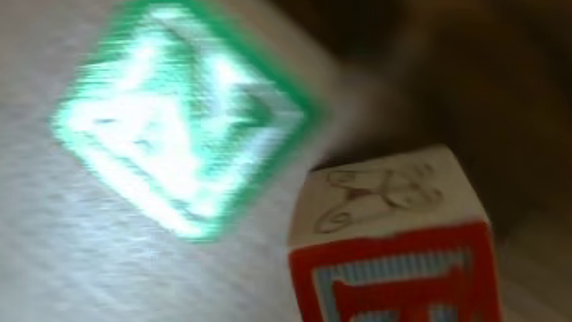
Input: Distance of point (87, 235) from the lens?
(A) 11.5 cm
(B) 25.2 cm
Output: (A)
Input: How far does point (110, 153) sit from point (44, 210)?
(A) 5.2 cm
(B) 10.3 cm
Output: (A)
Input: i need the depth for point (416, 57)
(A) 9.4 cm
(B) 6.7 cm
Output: (A)
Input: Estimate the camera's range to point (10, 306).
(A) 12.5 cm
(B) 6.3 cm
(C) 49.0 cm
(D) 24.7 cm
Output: (A)
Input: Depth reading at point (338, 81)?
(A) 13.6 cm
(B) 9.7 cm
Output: (B)
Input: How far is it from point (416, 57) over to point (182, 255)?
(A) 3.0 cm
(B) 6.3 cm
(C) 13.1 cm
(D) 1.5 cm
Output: (B)
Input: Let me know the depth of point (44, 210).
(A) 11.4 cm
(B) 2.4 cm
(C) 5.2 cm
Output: (A)
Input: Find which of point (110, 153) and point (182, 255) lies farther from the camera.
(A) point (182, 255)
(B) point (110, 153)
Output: (A)
